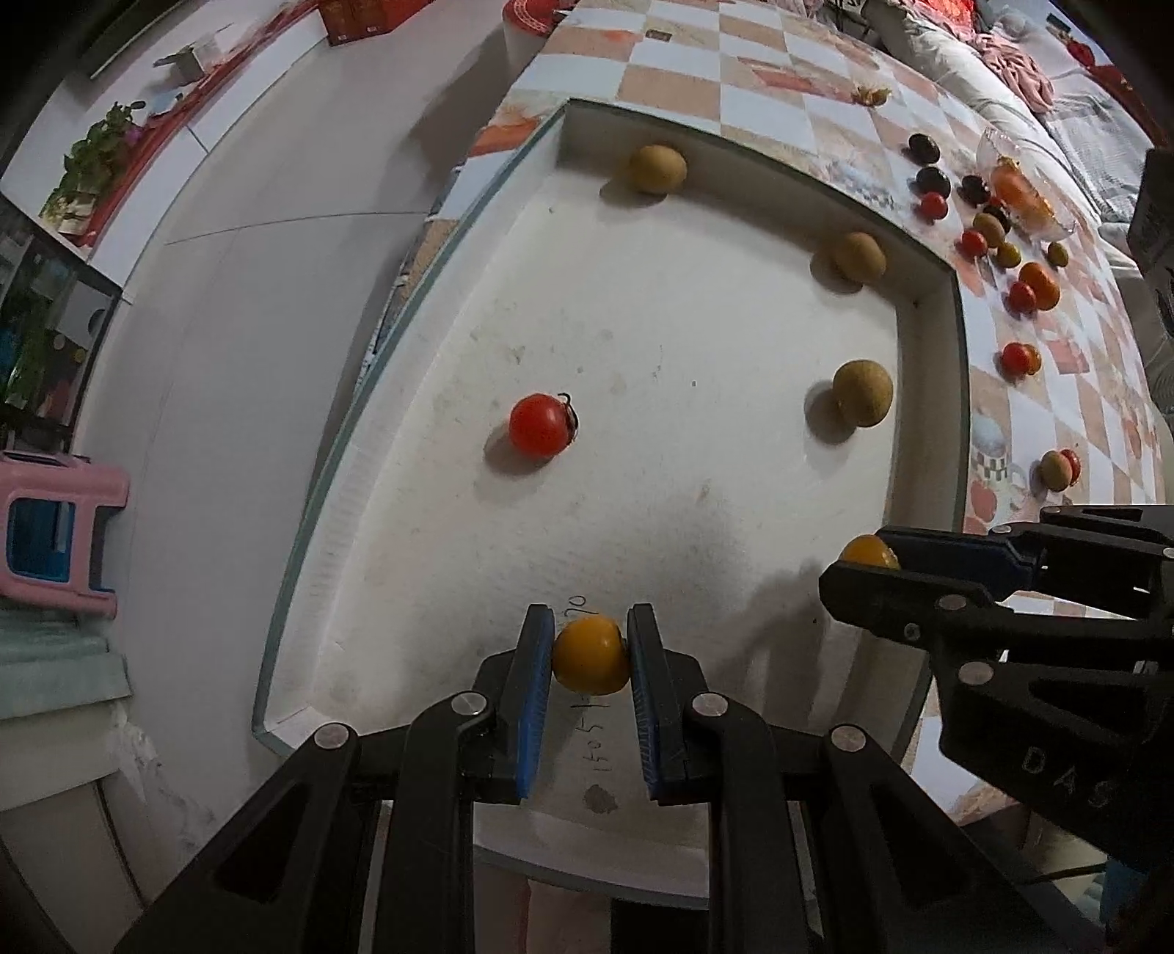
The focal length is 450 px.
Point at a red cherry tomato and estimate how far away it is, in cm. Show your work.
Location: (544, 422)
Edges: (508, 425), (577, 425)
Span in the image = 577 − 508 = 69 px
Actual span ≈ 2.2 cm
Depth = focal length × actual span ÷ span in the image = 450 × 2.2 ÷ 69 = 14.3 cm
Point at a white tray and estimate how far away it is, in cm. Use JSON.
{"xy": [695, 329], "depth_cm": 16.8}
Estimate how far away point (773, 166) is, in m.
0.156
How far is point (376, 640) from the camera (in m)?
0.144
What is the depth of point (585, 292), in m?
0.168
